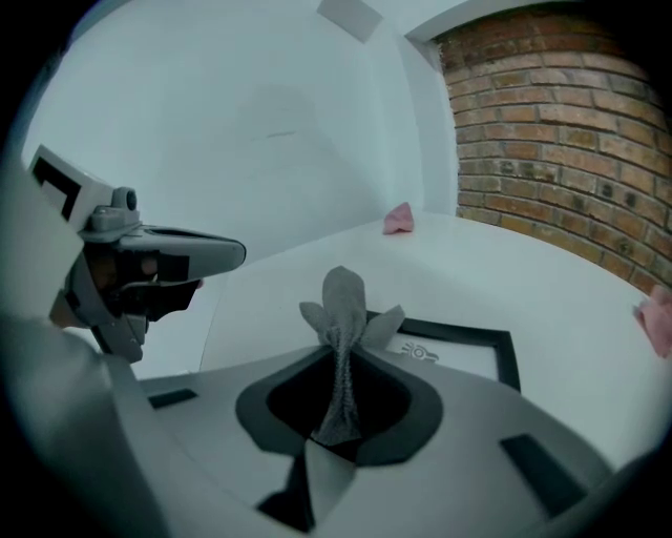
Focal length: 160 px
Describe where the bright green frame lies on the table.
The frame is black rather than bright green, and it lies on the white table just behind the grey item.

Estimate, in the real 3D scene, the distance from the spot at column 327, row 351 to the cloth at column 341, row 313. [metres] Just the number.
0.034

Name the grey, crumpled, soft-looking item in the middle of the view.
It is a piece of grey cloth.

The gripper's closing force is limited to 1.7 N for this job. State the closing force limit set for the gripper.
1.7 N

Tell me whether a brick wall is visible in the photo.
Yes, a brick wall is visible at the upper right.

